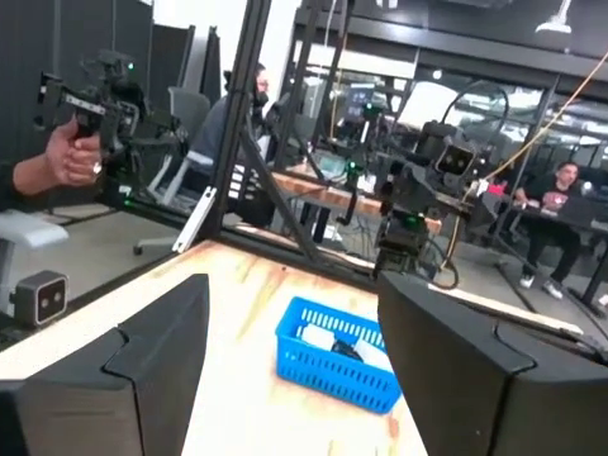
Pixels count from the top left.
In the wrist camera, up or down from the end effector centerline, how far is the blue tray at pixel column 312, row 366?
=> 24.2 centimeters down
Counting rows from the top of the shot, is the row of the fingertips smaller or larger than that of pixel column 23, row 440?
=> smaller
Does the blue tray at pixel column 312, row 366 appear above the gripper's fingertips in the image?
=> no
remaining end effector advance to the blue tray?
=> 26.3 centimeters
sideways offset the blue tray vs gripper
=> 4.0 centimeters to the right
